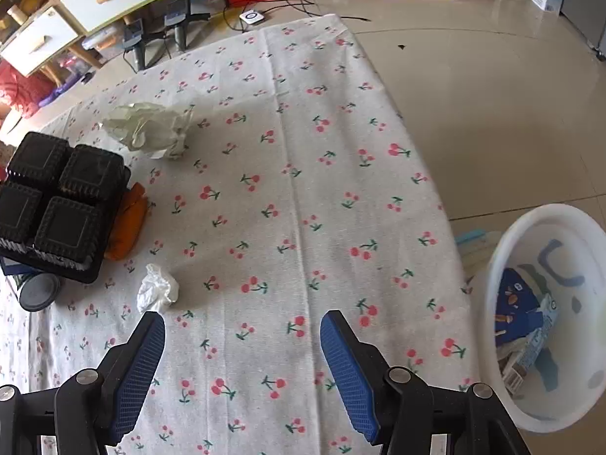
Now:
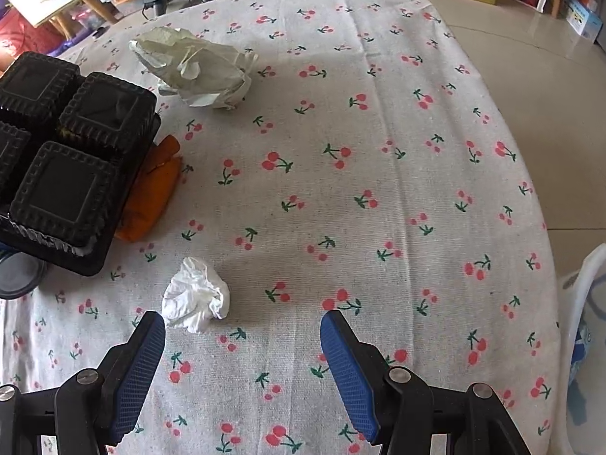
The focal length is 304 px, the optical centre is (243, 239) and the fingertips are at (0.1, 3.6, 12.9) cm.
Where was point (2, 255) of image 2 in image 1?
[26, 277]
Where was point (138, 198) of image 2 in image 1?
[118, 229]
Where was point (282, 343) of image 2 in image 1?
[216, 317]
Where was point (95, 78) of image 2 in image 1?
[80, 149]
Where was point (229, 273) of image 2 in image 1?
[180, 274]
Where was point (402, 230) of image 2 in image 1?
[295, 230]
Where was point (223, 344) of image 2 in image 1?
[178, 322]
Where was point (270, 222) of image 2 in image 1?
[205, 236]
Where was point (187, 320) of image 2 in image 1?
[152, 307]
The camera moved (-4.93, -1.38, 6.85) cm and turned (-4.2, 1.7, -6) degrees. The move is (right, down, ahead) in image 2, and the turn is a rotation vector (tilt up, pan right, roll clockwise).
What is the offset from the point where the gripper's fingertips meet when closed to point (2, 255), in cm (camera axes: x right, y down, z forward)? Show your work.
Same point in image 1: (26, 277)
Lens distortion: large, but it has little effect on this depth
With the camera's turn undone = (26, 277) rotated by (4.2, -1.7, 6) degrees = (11, 231)
Shift in y = 231 - 255 = -24 px
Pixels from centre = 231 - 239 = -8 px
Depth = (focal length * move down - pixels from centre * move ahead) / shift = (304 * (-1.38) - (-8) * 6.85) / (-24) = (-419.52 - (-54.8)) / (-24) = -364.72 / (-24) = 15.2 cm
Right of the camera: about -15.8 cm
Down from the camera: about 1.0 cm
From the fingertips = (right, down, depth) - fingertips = (-15.8, 1.0, 15.2) - (0.1, 3.6, 12.9) = (-15.9, -2.6, 2.3) cm
Would the fingertips close on that exact spot? no
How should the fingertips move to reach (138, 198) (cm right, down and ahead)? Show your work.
Same point in image 1: (118, 229)
Lens distortion: too large to triangulate
Estimated depth: about 17.0 cm
Right of the camera: about -6.2 cm
Down from the camera: about -2.4 cm
From the fingertips = (right, down, depth) - fingertips = (-6.2, -2.4, 17.0) - (0.1, 3.6, 12.9) = (-6.3, -6.0, 4.1) cm
Would the fingertips close on that exact spot? no
